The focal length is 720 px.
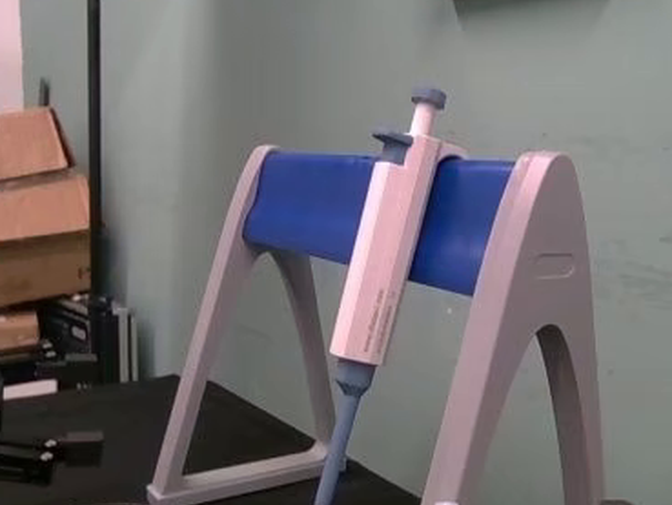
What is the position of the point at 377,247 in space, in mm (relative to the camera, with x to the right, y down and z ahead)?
(21, -3, 357)

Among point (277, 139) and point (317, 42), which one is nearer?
point (317, 42)

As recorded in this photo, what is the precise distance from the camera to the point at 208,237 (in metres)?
1.46

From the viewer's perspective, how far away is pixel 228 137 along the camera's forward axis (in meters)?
1.36

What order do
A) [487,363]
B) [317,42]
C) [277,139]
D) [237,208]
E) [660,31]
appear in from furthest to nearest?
1. [277,139]
2. [317,42]
3. [660,31]
4. [237,208]
5. [487,363]

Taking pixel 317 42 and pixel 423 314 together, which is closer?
pixel 423 314

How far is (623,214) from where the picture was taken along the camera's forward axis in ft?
2.29

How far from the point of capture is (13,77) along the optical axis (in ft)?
8.26

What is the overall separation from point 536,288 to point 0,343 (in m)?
1.64

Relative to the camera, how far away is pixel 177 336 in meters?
1.60

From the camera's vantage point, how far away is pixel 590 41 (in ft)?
2.37

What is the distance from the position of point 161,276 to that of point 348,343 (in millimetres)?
1357

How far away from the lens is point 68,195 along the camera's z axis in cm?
178.8

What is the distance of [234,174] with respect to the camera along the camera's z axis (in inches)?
53.50

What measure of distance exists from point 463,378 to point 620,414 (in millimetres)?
470

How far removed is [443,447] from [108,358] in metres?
1.52

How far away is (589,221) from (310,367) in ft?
1.11

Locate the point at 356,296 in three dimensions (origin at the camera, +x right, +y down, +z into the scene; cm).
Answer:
(1.0, 2.2, 35.8)

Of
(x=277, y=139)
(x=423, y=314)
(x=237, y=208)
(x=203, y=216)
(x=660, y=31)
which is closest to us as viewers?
(x=237, y=208)

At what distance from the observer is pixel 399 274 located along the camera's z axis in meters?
0.36

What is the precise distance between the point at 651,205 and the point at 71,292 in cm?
152.0

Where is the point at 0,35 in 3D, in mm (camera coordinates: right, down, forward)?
(-1079, -702, 2476)

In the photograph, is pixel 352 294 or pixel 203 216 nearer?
pixel 352 294
